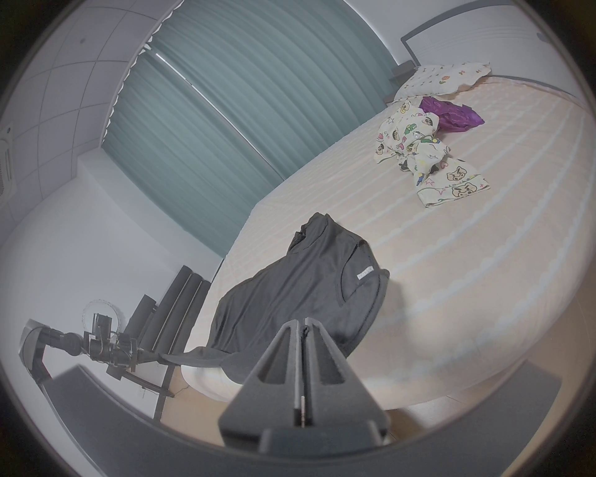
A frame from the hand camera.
What's the distance from my viewpoint to pixel column 193, row 213?
[1] 287 cm [2] 199 cm
[2] 199 cm
Is pixel column 417, row 195 nearer to the camera than pixel column 230, row 135, or the other way round?
[1] pixel column 417, row 195 [2] pixel column 230, row 135
[1] pixel column 417, row 195
Checking: how far is pixel column 380, row 191 from my camera right now?
[1] 23 cm [2] 40 cm
[2] 40 cm
Tell me the distance from the viewpoint to pixel column 368, row 338.
[1] 35 cm [2] 20 cm
[2] 20 cm
From pixel column 279, row 133, how far is pixel column 368, row 338?
[1] 171 cm [2] 553 cm [3] 308 cm
[1] 171 cm
please estimate depth for pixel column 354, row 117
[1] 72 cm [2] 22 cm [3] 129 cm [4] 40 cm
[3] 129 cm
I want to know how far pixel column 279, row 133 is from the camera.
[1] 223 cm [2] 141 cm
[2] 141 cm
I'm wondering how far pixel column 354, row 117 is from pixel column 380, row 191.
[1] 384 cm [2] 143 cm [3] 234 cm [4] 87 cm
[2] 143 cm
